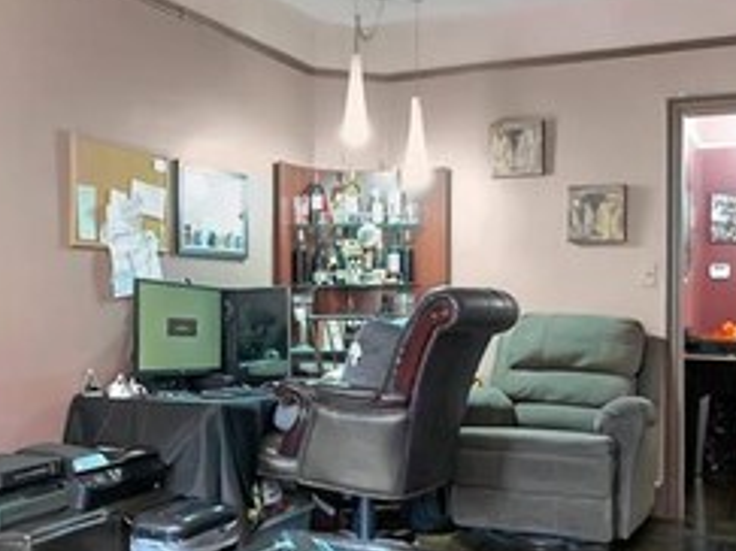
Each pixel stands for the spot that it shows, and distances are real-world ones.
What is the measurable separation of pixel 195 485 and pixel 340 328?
1910 millimetres

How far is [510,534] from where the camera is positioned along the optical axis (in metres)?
4.19

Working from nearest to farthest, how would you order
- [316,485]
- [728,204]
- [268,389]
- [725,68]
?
[316,485] < [268,389] < [725,68] < [728,204]

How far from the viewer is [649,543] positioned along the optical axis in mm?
4234

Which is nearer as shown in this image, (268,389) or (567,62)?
(268,389)

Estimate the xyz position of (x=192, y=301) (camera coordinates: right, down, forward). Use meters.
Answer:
(-0.78, 0.11, 3.93)

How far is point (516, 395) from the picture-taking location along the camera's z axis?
15.4ft

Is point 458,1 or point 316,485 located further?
point 458,1

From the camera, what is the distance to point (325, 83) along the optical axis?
539cm

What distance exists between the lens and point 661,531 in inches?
175

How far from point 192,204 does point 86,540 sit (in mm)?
1823

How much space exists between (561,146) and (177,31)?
2139mm

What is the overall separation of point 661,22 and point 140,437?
333 cm

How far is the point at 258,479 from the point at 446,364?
35.9 inches

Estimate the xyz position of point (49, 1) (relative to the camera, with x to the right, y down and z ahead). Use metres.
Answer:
(-1.21, -1.04, 3.40)

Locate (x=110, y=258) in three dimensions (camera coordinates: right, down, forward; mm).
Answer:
(-1078, -68, 3725)

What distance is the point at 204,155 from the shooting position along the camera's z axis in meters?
4.35

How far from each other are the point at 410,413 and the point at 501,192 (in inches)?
95.8

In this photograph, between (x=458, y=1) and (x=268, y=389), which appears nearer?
(x=268, y=389)

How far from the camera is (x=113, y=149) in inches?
146

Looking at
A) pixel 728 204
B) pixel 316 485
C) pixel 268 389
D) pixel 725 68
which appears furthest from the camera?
pixel 728 204

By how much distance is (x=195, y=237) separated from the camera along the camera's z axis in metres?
4.24

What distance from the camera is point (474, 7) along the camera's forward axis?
497 centimetres
